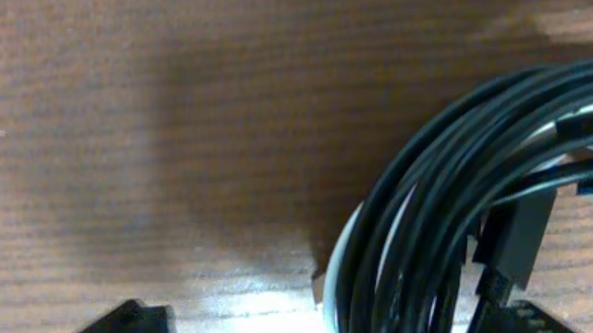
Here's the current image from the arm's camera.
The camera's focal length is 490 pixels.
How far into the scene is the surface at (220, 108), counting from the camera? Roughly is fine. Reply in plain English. Measured from the camera, the surface at (220, 108) is 13 centimeters away.
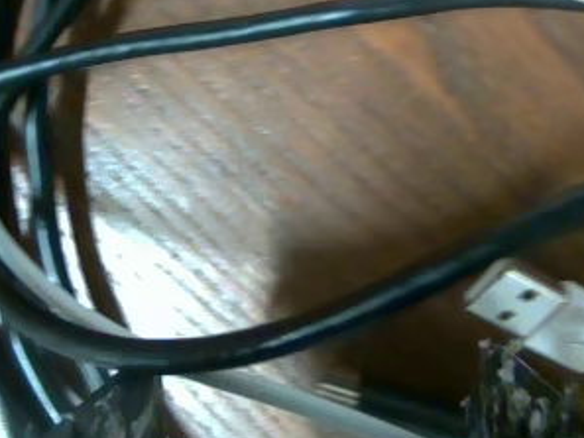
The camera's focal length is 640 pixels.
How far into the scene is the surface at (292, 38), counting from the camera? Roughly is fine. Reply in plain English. Measured from the camera, the surface at (292, 38) is 12 centimeters away.
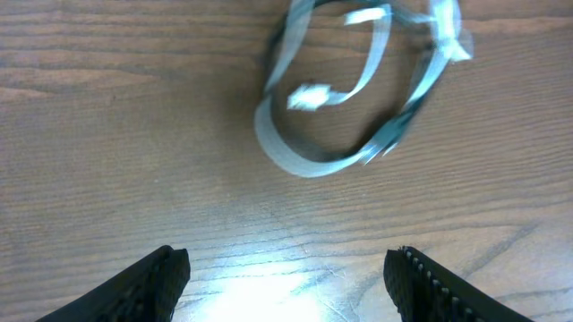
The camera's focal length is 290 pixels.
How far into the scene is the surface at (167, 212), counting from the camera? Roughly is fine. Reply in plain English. Measured from the camera, the surface at (167, 212) is 23 centimeters away.
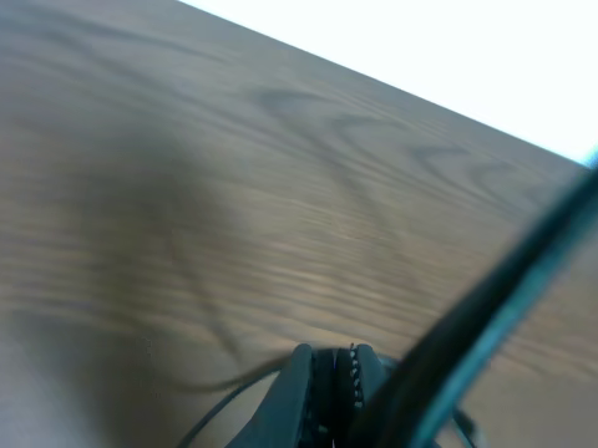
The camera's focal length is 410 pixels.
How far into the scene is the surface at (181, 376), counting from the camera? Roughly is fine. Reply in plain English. Measured from the camera, the surface at (181, 376) is 30 centimeters away.
